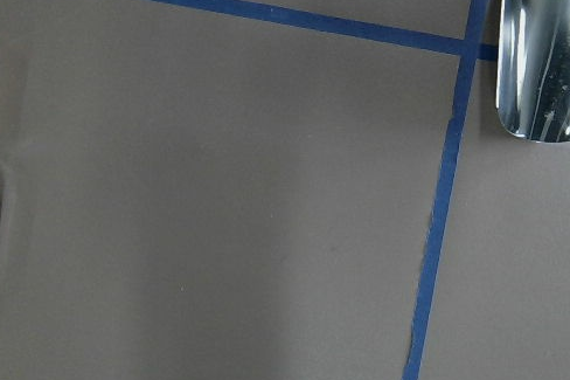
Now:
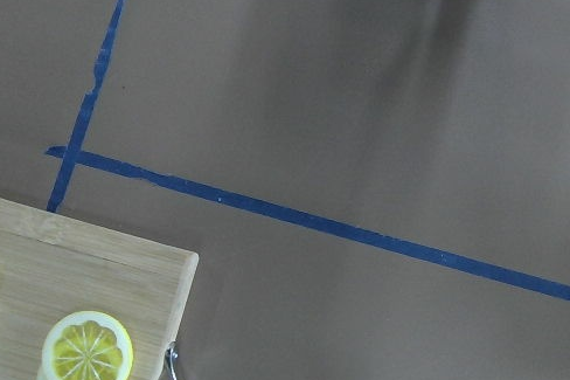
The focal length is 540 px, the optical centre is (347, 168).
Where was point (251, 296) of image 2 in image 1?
[61, 76]
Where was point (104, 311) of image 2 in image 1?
out of view
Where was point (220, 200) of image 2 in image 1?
out of view
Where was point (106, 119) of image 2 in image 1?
out of view
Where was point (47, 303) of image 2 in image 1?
out of view
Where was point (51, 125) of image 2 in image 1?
out of view
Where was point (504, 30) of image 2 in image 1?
out of view
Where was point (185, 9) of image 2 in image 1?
out of view
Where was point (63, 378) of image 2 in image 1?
out of view
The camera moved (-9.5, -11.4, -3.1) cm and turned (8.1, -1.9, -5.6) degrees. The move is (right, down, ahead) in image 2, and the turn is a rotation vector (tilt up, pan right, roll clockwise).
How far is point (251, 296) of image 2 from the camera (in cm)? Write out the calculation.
Same point in image 1: (61, 76)
Lens distortion: small
Corrected for the turn = (61, 76) rotated by (-8.1, 1.9, 5.6) degrees = (94, 128)
Parallax in y = 128 - 296 = -168 px
Pixels from centre = 128 - 168 = -40 px
Depth = (focal length · move down - pixels from centre · move ahead) / parallax = (540 · (-11.4) - (-40) · (-3.1)) / (-168) = (-6156 - 124) / (-168) = -6280 / (-168) = 37.4 cm
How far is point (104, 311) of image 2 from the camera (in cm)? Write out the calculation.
Same point in image 1: out of view, so can't triangulate
Depth ≈ 36.2 cm
